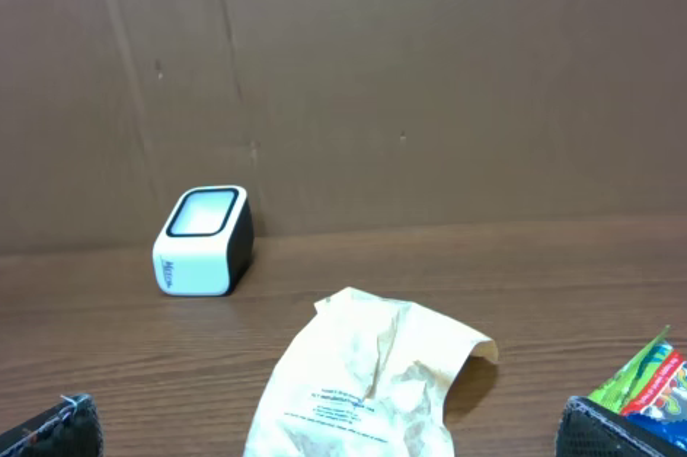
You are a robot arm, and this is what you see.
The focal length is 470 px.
Distance, please: fingertips to the packet at (348, 448). In cm, please. 19.1
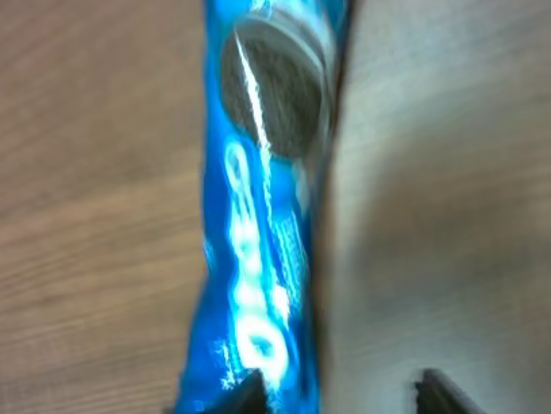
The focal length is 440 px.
Distance, please: fingertips to the blue pack at (276, 29). In cm, please. 11.2
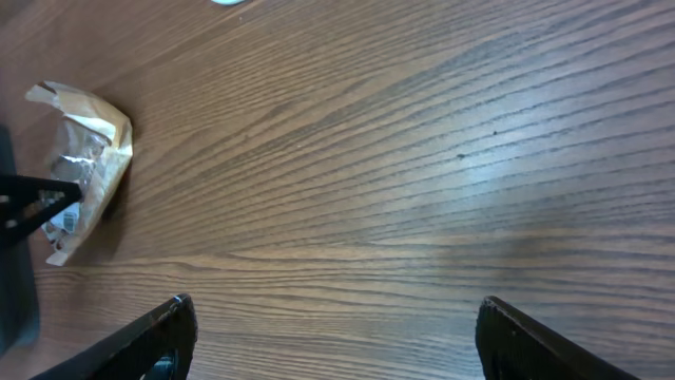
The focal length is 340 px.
Distance, please: fingertips to the barcode at (69, 216). In cm, please. 37.4
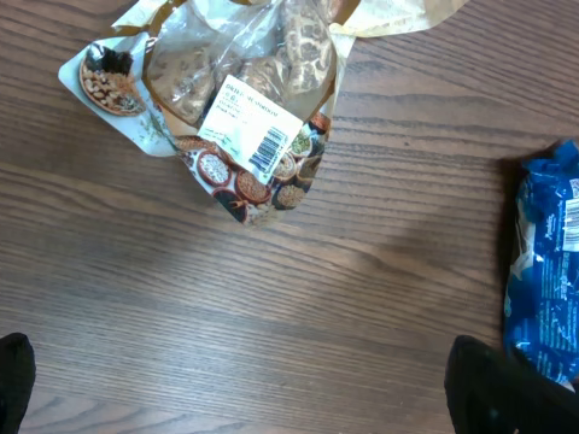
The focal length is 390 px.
Distance, please: fingertips to the snack bag at (548, 289). In cm, please. 28.6
